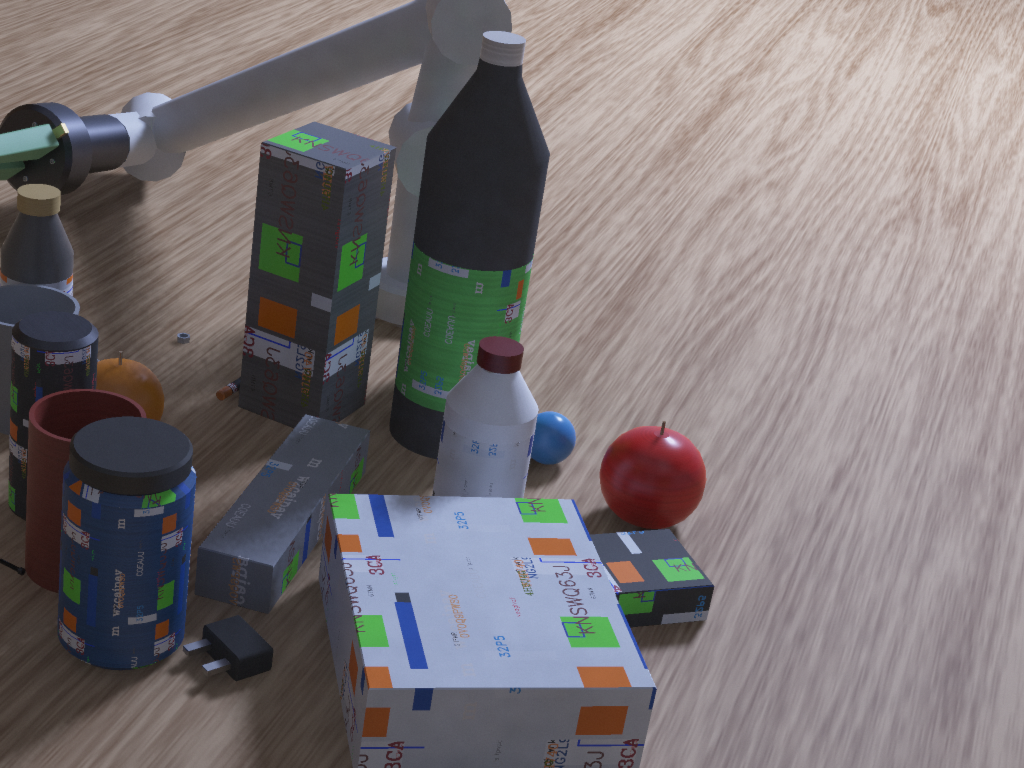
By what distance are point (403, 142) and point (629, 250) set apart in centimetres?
37.9

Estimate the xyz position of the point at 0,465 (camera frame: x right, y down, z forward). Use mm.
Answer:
(-352, 56, 1204)

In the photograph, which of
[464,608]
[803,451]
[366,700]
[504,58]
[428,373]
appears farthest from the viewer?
[803,451]

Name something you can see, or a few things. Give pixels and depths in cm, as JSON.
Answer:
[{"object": "box", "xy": [280, 515], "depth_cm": 113.1}]

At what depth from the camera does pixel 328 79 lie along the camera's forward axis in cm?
149.8

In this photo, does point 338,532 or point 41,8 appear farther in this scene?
point 41,8

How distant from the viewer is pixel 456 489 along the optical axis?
46.37 inches

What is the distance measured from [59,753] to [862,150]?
4.805ft

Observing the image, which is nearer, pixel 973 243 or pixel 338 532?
pixel 338 532

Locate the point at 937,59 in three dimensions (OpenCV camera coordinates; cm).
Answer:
(63.7, -48.6, 262.1)

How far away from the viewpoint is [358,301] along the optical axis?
1293 millimetres

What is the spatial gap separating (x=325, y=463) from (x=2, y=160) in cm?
46.5

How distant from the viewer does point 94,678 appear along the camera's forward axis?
101.1cm

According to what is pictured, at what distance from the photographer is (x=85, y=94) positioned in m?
1.917

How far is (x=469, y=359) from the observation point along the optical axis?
126.5cm

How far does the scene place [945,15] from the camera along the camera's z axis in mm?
2897

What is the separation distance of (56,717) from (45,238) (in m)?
0.409

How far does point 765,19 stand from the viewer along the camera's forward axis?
8.819 feet
